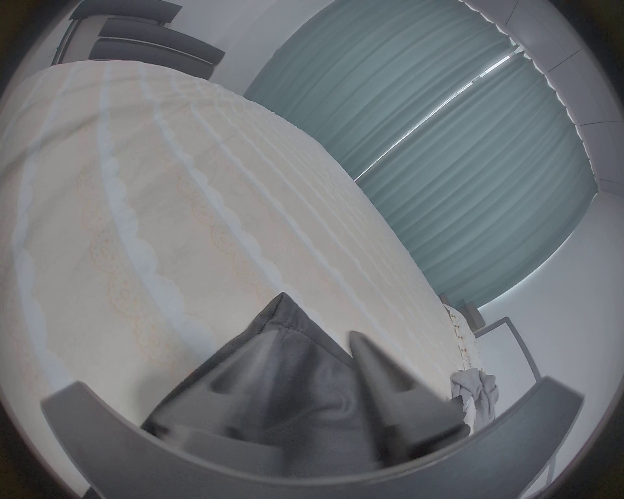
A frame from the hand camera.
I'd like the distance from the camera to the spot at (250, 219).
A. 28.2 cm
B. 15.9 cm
B.
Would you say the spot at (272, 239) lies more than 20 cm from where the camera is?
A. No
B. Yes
A.
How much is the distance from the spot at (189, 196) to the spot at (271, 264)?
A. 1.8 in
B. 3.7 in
B.
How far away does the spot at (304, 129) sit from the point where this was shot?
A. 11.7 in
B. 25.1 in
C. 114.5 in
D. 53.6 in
D.
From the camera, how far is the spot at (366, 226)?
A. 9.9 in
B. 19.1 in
B.
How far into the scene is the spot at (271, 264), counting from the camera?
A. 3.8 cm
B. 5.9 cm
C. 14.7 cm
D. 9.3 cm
C.
